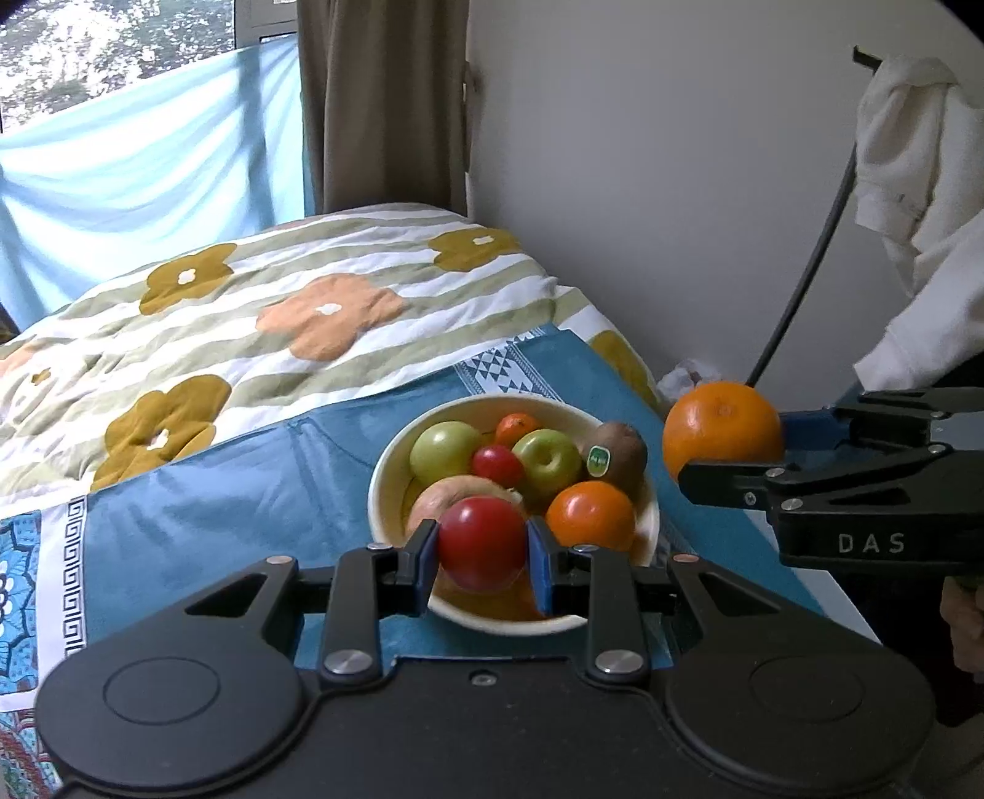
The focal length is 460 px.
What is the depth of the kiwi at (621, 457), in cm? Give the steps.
Real size ~ 4.7 cm
Edge pixels: (587, 439), (645, 470)
Size in pixels = sqrt((645 - 587)**2 + (470 - 439)**2) = 66 px
Distance = focal length * real size / size in pixels = 460 * 4.7 / 66 = 32.8 cm
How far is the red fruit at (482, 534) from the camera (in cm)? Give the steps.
Real size ~ 3.2 cm
Edge pixels: (482, 496), (482, 592)
Size in pixels = 592 - 496 = 96 px
Distance = focal length * real size / size in pixels = 460 * 3.2 / 96 = 15.3 cm
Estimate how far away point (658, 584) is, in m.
0.096
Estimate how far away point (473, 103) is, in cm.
118.0
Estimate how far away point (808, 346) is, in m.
0.668
